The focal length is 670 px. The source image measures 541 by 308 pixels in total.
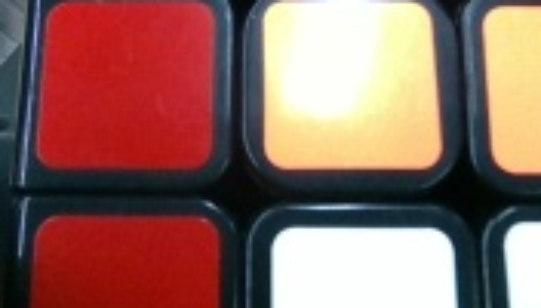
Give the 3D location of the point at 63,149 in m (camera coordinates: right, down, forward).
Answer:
(-0.022, -0.001, 0.069)

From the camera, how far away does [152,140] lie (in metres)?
0.070

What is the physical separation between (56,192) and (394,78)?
3.7cm

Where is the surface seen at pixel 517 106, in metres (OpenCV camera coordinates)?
(0.026, -0.005, 0.070)

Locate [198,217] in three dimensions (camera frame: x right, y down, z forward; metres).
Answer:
(-0.007, 0.006, 0.069)

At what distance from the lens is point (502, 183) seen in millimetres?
69

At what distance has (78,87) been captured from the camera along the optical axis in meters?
0.070

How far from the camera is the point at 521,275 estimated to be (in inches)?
2.64

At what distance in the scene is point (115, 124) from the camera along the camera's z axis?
0.070 metres

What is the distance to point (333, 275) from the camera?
0.067 metres

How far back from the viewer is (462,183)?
72 millimetres

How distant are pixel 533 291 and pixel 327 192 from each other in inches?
0.86

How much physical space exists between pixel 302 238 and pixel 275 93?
0.015 metres

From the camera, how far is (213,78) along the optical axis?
70 mm

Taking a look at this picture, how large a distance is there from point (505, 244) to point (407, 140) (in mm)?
14

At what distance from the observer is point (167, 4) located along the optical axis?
0.072 meters
